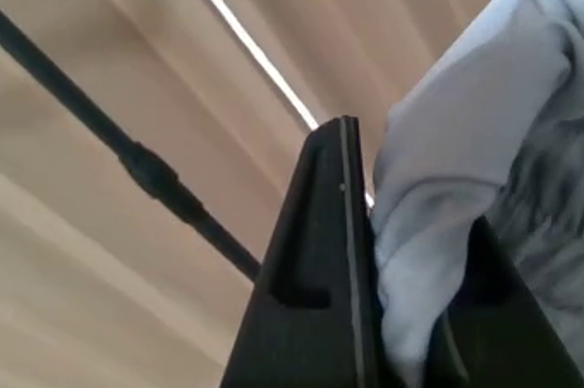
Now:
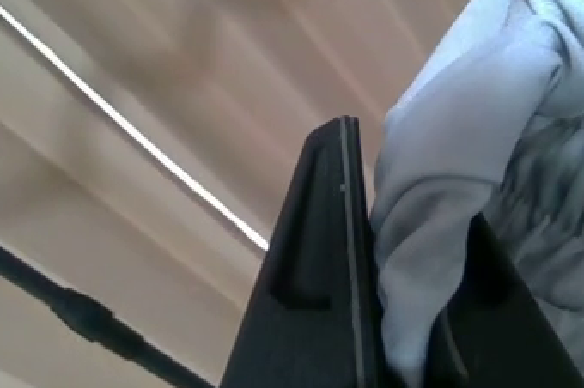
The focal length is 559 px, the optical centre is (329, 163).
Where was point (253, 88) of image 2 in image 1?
out of view
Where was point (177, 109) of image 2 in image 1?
out of view
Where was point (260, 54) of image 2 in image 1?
out of view
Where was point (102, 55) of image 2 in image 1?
out of view
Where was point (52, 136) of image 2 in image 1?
out of view
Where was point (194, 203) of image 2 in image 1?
[260, 78]
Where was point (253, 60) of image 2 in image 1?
out of view
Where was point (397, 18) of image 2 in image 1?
out of view
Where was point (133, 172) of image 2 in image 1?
[204, 35]
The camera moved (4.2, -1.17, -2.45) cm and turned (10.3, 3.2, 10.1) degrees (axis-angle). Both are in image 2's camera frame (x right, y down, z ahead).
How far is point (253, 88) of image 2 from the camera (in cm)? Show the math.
Match in image 1: out of view, so can't triangulate
Depth by eye ≈ 66.3 cm
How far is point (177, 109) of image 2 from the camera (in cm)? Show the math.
Match in image 1: out of view, so can't triangulate
Depth by eye ≈ 63.0 cm
